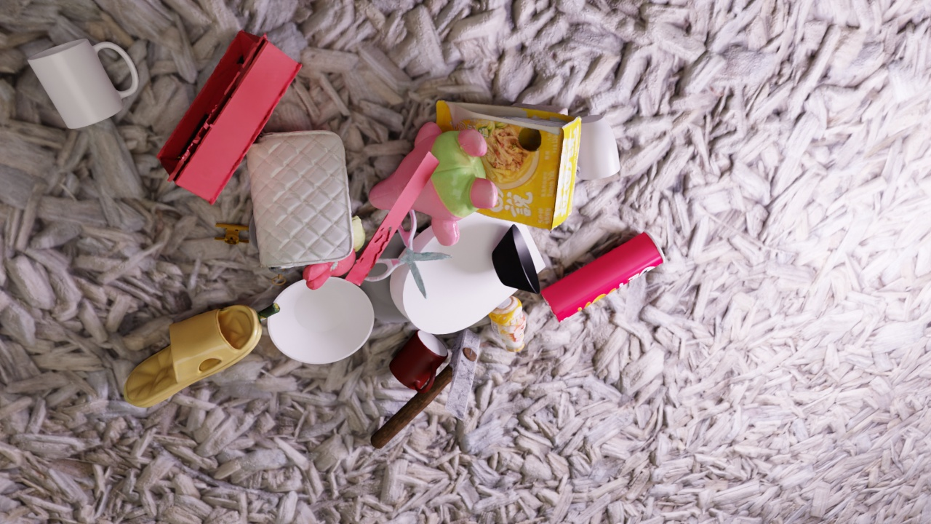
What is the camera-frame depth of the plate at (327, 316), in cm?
112.9
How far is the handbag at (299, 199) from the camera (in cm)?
96.5
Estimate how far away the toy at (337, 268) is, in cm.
105.1
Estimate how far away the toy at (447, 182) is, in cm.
99.6
